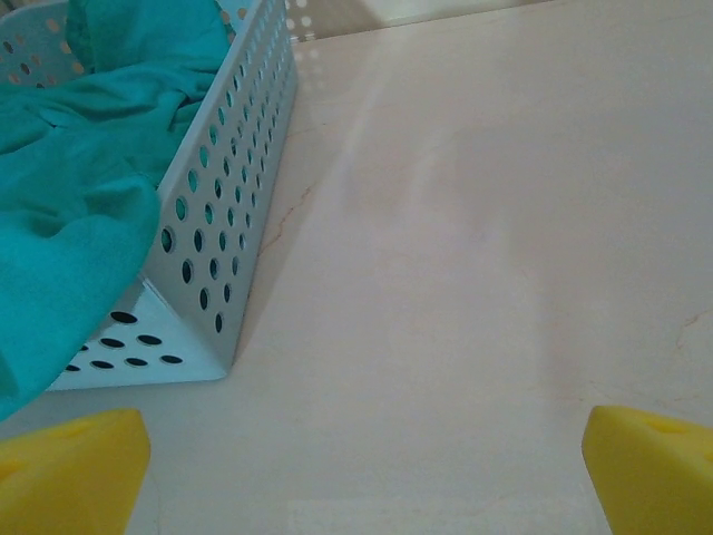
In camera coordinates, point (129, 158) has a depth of 23.1 cm.
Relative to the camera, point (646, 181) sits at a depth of 21.5 cm.
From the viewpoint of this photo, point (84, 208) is 12.2 cm away.
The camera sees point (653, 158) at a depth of 22.5 cm.
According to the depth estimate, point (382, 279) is 20.4 cm from the camera.
